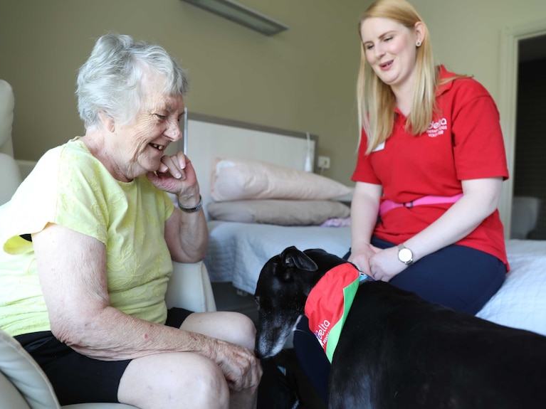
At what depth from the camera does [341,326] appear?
910mm

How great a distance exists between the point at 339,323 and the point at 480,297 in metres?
0.46

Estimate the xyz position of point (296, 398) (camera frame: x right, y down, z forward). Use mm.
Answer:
(75, 617, 1263)

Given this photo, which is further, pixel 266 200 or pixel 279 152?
pixel 279 152

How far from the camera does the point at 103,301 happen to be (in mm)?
829

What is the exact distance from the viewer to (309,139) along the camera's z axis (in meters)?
3.29

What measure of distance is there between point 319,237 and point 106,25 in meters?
1.61

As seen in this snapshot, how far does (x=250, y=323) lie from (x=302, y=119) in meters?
2.50

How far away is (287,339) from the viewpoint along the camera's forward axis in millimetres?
1177

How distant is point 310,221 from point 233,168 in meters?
0.56

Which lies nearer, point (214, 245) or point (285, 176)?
point (214, 245)

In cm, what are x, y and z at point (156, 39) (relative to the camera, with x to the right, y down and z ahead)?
(-68, -97, 237)

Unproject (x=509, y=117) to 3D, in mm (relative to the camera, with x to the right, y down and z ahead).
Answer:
(2109, -781, 3497)

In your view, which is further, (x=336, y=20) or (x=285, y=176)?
(x=336, y=20)

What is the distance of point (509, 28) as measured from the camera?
11.2 feet

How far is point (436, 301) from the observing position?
3.48 ft

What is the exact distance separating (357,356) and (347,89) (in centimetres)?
334

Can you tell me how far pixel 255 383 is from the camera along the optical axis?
99 centimetres

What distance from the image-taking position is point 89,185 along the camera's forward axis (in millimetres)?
890

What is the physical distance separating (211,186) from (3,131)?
1.28m

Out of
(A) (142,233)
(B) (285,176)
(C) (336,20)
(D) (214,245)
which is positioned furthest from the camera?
(C) (336,20)

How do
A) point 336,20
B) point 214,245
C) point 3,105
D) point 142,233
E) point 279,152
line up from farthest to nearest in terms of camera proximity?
point 336,20
point 279,152
point 214,245
point 3,105
point 142,233

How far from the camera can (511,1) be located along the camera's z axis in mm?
3412
